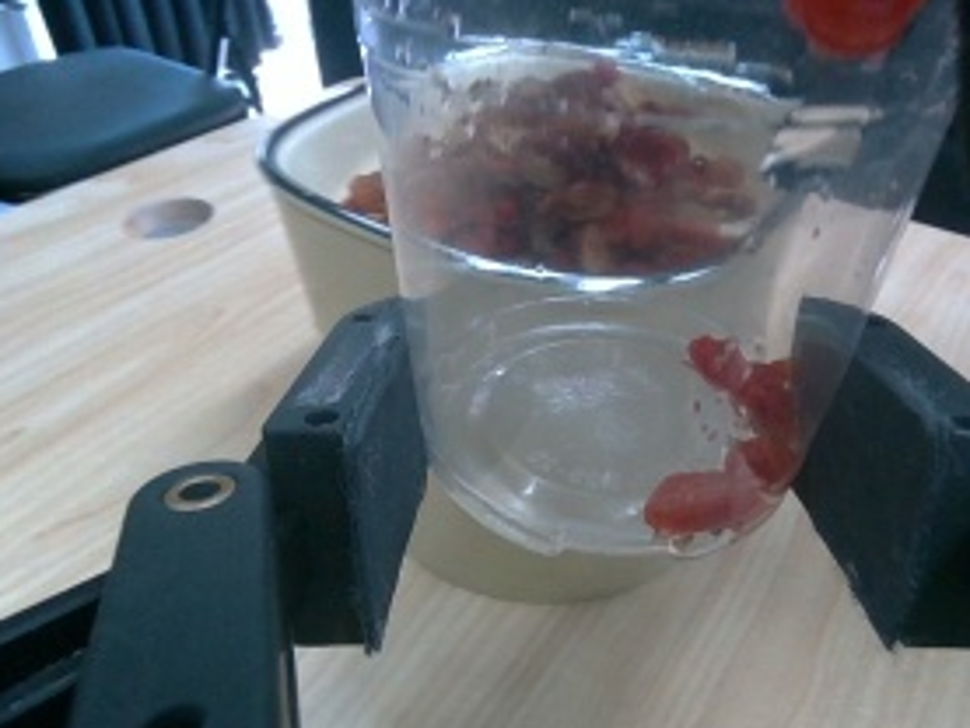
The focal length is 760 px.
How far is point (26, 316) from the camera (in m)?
0.362
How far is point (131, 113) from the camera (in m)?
0.993
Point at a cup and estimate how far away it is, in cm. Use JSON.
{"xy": [667, 78], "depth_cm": 6.2}
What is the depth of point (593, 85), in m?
0.063
